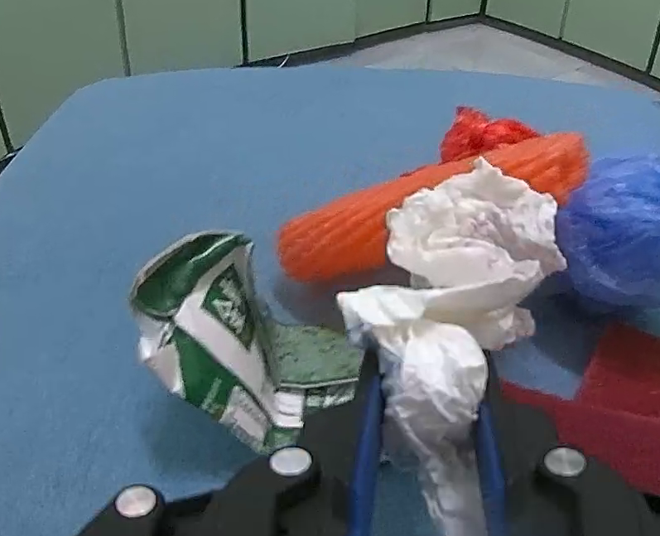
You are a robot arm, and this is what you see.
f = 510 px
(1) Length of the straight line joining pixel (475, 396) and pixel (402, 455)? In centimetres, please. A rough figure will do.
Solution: 2 centimetres
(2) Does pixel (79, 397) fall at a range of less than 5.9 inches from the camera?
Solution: no
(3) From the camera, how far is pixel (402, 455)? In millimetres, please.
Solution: 107 millimetres
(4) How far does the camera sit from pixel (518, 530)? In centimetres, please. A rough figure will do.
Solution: 6 centimetres
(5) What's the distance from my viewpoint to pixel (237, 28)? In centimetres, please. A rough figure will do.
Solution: 161 centimetres
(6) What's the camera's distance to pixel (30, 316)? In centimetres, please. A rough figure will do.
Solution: 23 centimetres
